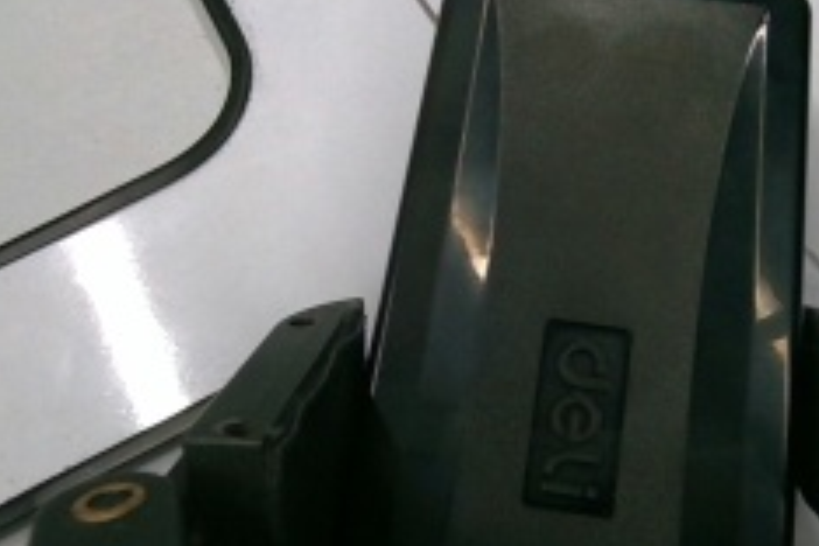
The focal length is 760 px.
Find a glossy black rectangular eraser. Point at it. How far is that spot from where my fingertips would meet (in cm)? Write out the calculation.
Where the fingertips would meet: at (559, 341), depth ≈ 11.2 cm
Glossy black rectangular eraser: at (593, 313), depth ≈ 8.0 cm
Forward = object depth - fingertip depth = 8.0 - 11.2 = -3.2 cm
Right of the fingertips ≈ 0.1 cm
Down from the fingertips ≈ -0.5 cm
Distance = √(forward² + right² + down²) = √((-3.2)² + 0.1² + (-0.5)²) = 3.2 cm
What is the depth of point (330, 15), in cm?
13.4
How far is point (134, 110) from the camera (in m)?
0.132
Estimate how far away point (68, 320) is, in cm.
11.9
